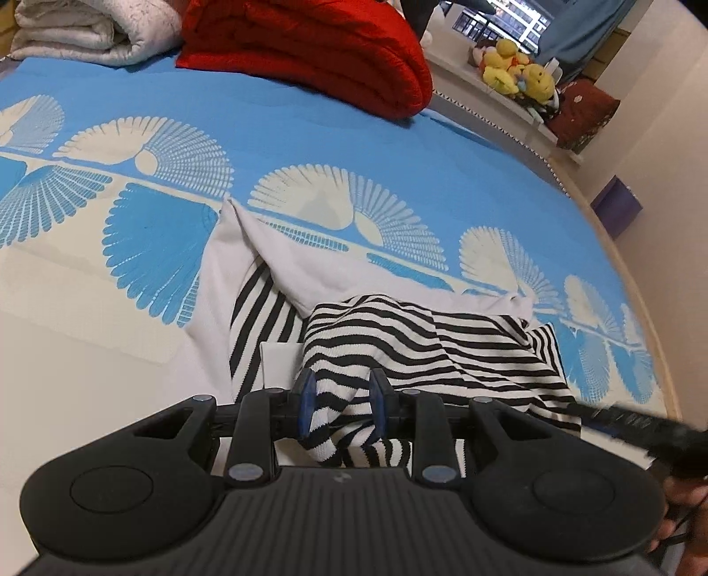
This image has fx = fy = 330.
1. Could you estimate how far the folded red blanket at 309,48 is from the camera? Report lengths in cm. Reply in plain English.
The camera sees the folded red blanket at 309,48 at a depth of 52.1 cm.
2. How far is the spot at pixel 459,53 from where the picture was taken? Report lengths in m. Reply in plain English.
The spot at pixel 459,53 has a depth from the camera of 1.247 m.
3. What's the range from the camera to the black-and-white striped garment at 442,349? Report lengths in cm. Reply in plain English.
The black-and-white striped garment at 442,349 sits 27.7 cm from the camera.
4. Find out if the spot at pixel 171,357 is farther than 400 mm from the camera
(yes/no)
No
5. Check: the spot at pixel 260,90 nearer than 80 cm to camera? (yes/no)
Yes
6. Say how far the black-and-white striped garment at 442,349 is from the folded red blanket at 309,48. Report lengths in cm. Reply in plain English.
The direct distance between the black-and-white striped garment at 442,349 and the folded red blanket at 309,48 works out to 62.1 cm.
